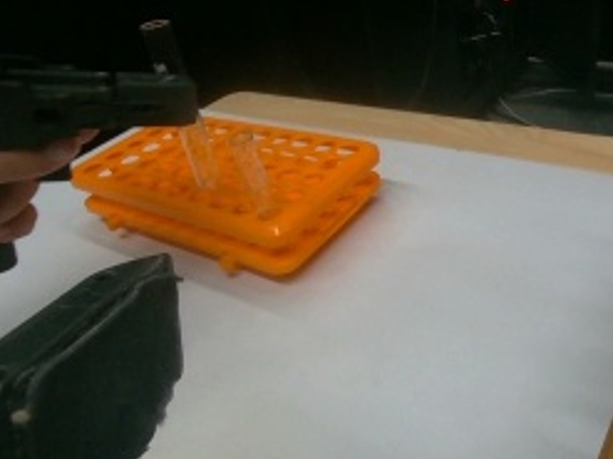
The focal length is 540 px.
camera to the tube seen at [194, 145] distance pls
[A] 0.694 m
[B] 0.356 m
[B] 0.356 m

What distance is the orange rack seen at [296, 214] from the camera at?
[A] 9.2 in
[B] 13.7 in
[B] 13.7 in

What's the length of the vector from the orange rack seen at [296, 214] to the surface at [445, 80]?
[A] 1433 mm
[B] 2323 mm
[A] 1433 mm

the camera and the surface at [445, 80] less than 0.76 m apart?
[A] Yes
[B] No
[B] No

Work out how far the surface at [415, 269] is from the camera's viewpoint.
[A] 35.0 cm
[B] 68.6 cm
[A] 35.0 cm

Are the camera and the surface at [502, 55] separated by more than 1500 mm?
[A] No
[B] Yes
[B] Yes

